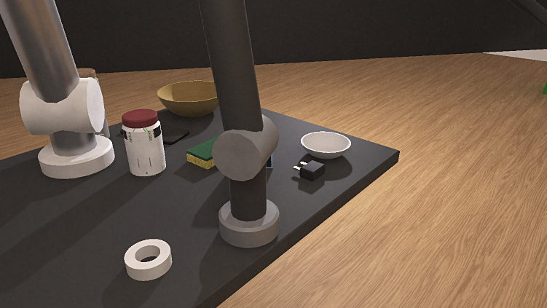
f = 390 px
Q: Relative to the charger located at (311, 170), how far back does the bowl located at (189, 95) sit in meters?
A: 0.362 metres
Q: For my depth test, please say which of the spot at (119, 182) and the spot at (17, 131) is the farther object.
A: the spot at (17, 131)
Q: Estimate the extra distance from the camera to the spot at (535, 274) compared with the spot at (111, 151). Answer in meters.
A: 0.614 metres
Q: The spot at (491, 282) further away than the spot at (137, 154)?
A: yes
Q: So how far is the bowl located at (189, 95) from the charger located at (311, 170) in meters?
A: 0.504 metres
Q: What's the distance between the spot at (17, 131) and the spot at (119, 182) in meters?
A: 2.242 metres
Q: Give the depth of the spot at (39, 140) relative to the camera. Answer in meters.
A: 2.328 metres
Q: Tell me how far it is between the spot at (137, 154) and the spot at (535, 274). Answer in meters.
A: 1.406 metres
